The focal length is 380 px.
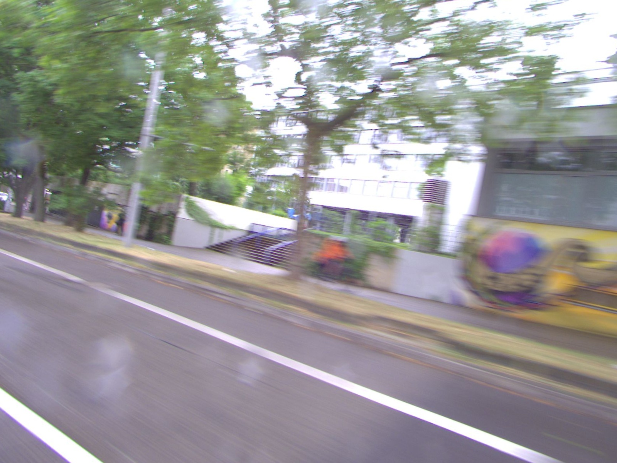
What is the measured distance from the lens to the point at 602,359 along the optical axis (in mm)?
6253

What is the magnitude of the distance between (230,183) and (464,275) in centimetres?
1954

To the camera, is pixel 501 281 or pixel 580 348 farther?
pixel 501 281

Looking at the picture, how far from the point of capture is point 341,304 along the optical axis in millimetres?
7656

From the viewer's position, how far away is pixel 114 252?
500 inches

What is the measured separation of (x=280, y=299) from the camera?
8123 millimetres

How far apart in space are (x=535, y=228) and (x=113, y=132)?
1550 centimetres

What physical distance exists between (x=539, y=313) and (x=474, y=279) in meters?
2.21

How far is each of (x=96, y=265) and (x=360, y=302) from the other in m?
7.53

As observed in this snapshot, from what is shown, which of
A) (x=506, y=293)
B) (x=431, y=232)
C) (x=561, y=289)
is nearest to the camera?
(x=561, y=289)

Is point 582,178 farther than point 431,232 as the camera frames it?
No

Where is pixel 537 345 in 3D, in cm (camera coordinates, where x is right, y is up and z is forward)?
(412, -198, 656)

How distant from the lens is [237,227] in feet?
94.0

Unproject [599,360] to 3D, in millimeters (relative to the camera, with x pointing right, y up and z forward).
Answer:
(4891, -2088, 6059)

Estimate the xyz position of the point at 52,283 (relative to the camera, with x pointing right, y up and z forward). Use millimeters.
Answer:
(-4906, -958, 7598)

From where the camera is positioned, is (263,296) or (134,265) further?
(134,265)

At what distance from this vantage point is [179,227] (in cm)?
2594

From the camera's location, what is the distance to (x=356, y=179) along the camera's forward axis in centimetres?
5896

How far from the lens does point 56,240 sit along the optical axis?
597 inches

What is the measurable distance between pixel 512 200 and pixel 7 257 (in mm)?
14790

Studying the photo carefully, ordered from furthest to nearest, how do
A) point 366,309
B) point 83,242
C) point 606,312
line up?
point 83,242
point 606,312
point 366,309

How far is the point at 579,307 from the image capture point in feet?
34.5

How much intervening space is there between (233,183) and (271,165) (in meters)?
16.2
